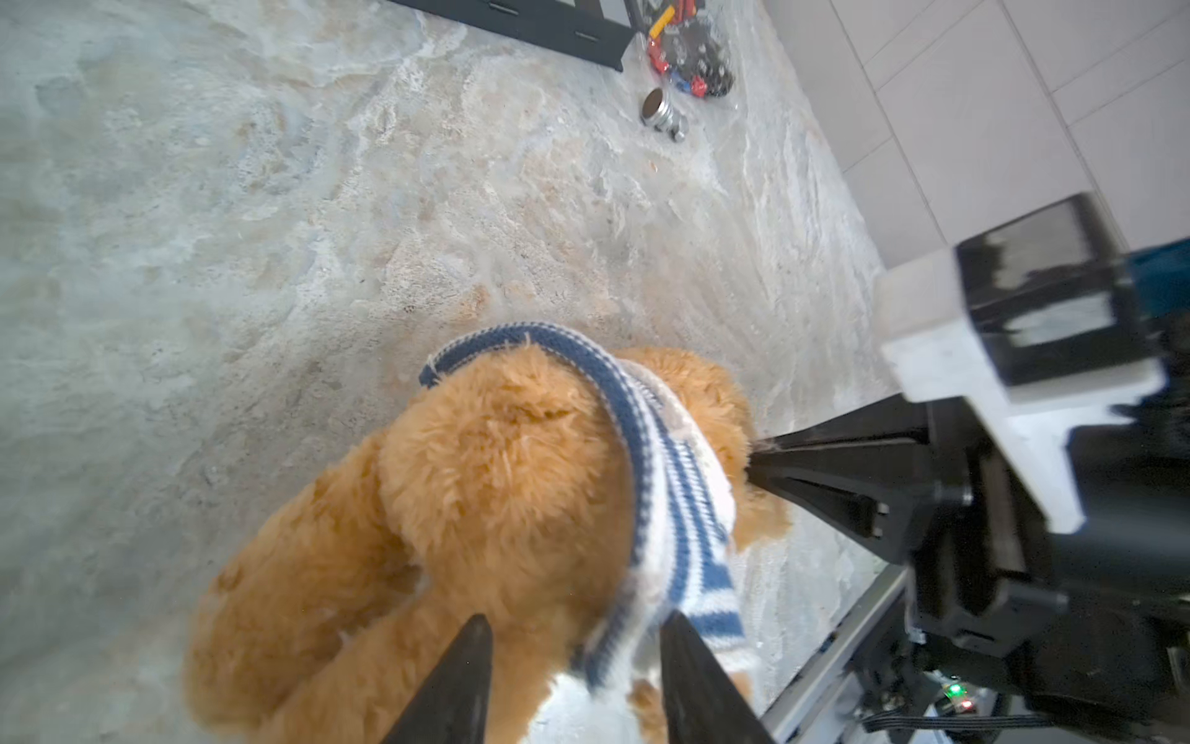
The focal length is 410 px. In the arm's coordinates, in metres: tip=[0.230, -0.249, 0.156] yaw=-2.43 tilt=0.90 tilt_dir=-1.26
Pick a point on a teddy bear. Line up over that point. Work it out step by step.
Teddy bear: pixel (473, 513)
Going straight down, the gripper lands at: (530, 621)
Gap right in the image ≈ -0.018 m
Gap up in the image ≈ 0.027 m
Image right, in the arm's axes = (cos(yaw), sin(yaw)) = (cos(-2.43), sin(-2.43)) = (-0.757, -0.653)
Image up, in the arm's axes = (-sin(yaw), cos(yaw)) = (0.653, -0.757)
Move = gap right × image right + gap up × image up = -0.018 × (-0.757, -0.653) + 0.027 × (0.653, -0.757) = (0.031, -0.009) m
Target = tip + move = (0.230, -0.249) + (0.031, -0.009) = (0.261, -0.258) m
Length of the move = √(0.031² + (-0.009)²) = 0.032 m
Lined up before the move (within 0.02 m)? 0.032 ≥ 0.02, so no
